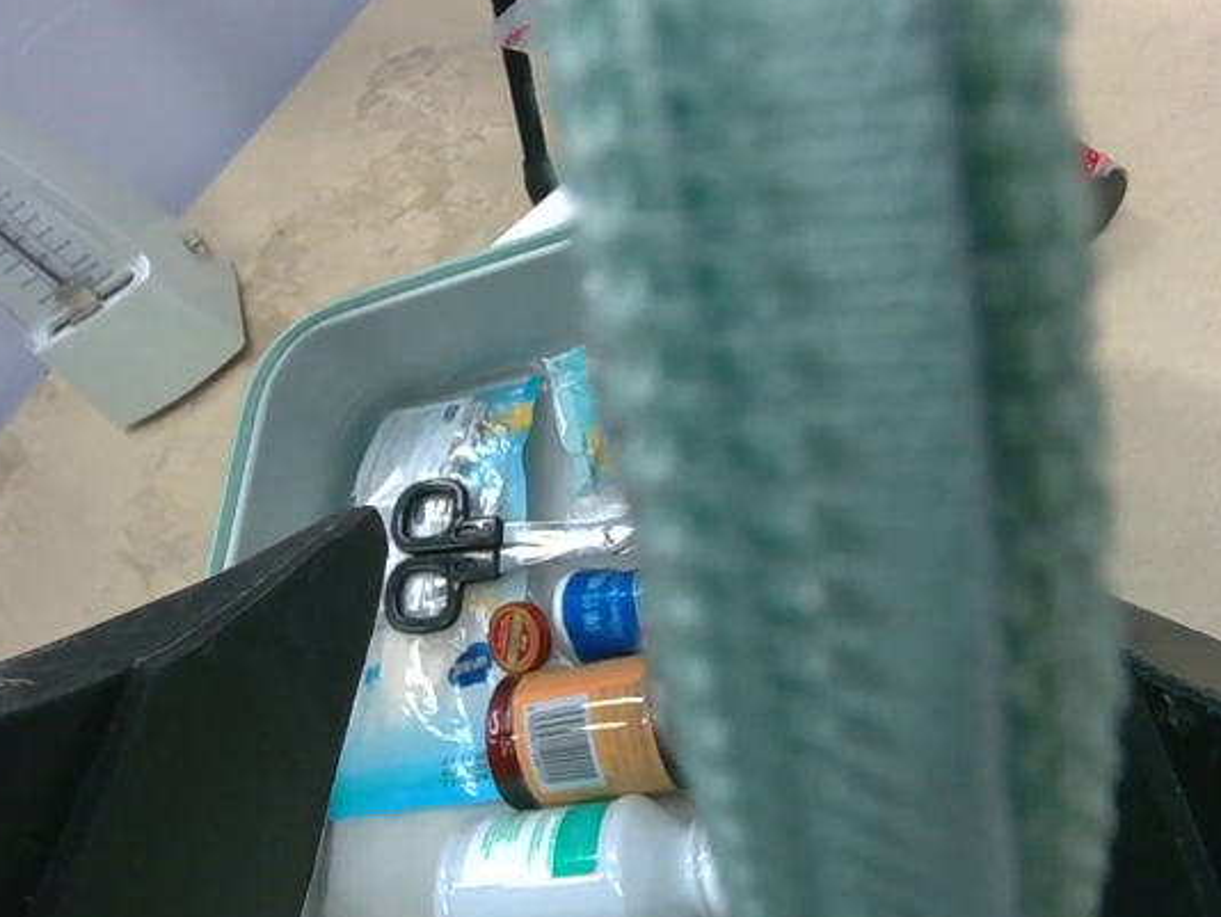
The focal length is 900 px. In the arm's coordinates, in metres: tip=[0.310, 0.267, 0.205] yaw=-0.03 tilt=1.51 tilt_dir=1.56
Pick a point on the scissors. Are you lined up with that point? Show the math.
Scissors: at (456, 549)
Spot straight below the gripper: (856, 784)
Offset right in the picture ≈ -0.132 m
Offset up in the picture ≈ 0.088 m
Picture right, in the arm's axes = (cos(yaw), sin(yaw)) = (cos(-0.03), sin(-0.03)) = (1.000, -0.030)
Picture up, in the arm's axes = (-sin(yaw), cos(yaw)) = (0.030, 1.000)
Move = offset right · picture right + offset up · picture up = -0.132 · (1.000, -0.030) + 0.088 · (0.030, 1.000) = (-0.129, 0.092) m
Target = tip + move = (0.310, 0.267) + (-0.129, 0.092) = (0.181, 0.359) m
Distance to move = √((-0.129)² + 0.092²) = 0.158 m
Lined up (within 0.02 m)? 0.158 ≥ 0.02, so no
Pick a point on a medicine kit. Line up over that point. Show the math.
Medicine kit: at (508, 792)
Spot straight below the gripper: (856, 784)
Offset right in the picture ≈ -0.102 m
Offset up in the picture ≈ -0.003 m
Picture right, in the arm's axes = (cos(yaw), sin(yaw)) = (cos(-0.03), sin(-0.03)) = (1.000, -0.030)
Picture up, in the arm's axes = (-sin(yaw), cos(yaw)) = (0.030, 1.000)
Move = offset right · picture right + offset up · picture up = -0.102 · (1.000, -0.030) + (-0.003) · (0.030, 1.000) = (-0.102, 0.000) m
Target = tip + move = (0.310, 0.267) + (-0.102, 0.000) = (0.208, 0.267) m
Distance to move = √((-0.102)² + 0.000²) = 0.102 m
Already lined up (within 0.02 m)? 0.102 ≥ 0.02, so no
